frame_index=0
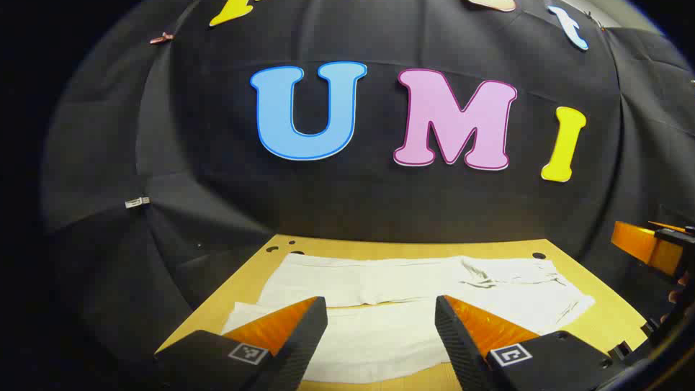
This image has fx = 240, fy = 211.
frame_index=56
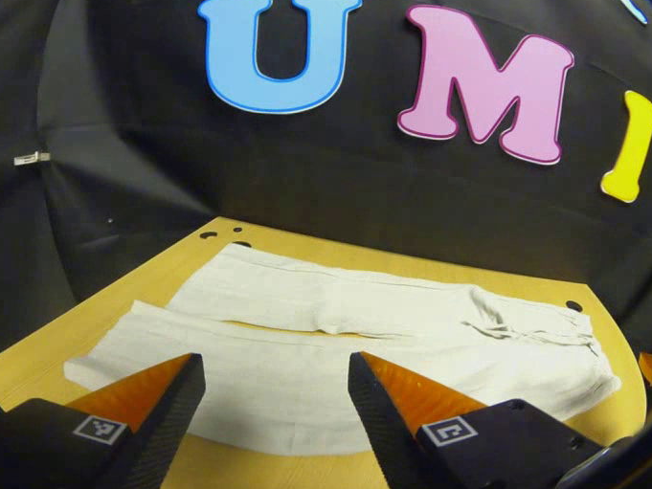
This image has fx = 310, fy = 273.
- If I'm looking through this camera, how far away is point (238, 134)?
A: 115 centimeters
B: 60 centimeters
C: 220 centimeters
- B
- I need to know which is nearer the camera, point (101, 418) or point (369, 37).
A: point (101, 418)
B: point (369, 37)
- A
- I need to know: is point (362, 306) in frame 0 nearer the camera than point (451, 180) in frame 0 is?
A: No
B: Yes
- B
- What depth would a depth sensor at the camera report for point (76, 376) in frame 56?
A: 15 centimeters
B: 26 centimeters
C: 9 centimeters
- B
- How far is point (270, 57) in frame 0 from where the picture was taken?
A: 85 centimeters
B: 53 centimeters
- B
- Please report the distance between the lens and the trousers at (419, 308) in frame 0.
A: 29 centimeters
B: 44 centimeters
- B
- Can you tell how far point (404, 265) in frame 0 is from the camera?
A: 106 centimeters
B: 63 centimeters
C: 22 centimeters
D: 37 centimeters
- B
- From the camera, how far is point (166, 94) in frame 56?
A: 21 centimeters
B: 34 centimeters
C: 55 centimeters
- C
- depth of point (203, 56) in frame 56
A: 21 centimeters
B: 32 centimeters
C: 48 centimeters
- C
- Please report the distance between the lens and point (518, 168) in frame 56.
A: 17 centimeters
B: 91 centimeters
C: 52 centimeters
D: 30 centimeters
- C
